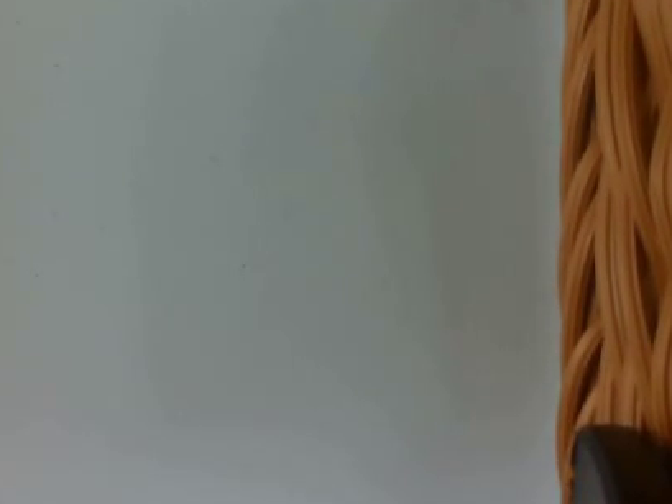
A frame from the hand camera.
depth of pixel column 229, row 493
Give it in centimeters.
I'd estimate 28.4 centimeters.
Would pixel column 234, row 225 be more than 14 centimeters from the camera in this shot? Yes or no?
yes
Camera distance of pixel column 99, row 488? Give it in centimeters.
Roughly 26.8 centimeters.
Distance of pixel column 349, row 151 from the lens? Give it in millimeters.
Its depth is about 310 millimeters.
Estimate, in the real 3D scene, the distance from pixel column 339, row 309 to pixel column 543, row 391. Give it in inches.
Estimated: 3.1 inches.
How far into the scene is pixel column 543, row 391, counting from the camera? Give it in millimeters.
Around 334 millimeters.
